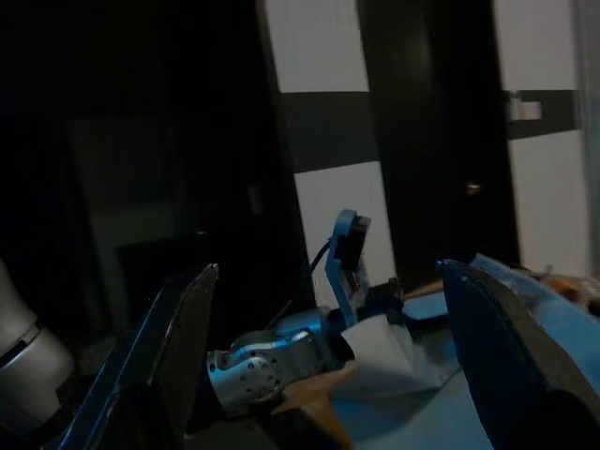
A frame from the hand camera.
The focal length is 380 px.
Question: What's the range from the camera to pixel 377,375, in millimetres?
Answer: About 299 mm.

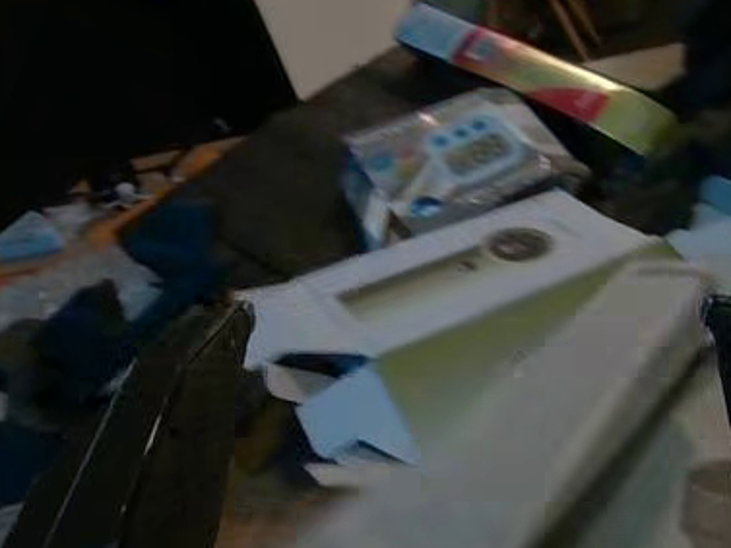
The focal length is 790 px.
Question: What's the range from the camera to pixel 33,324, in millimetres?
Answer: About 281 mm.

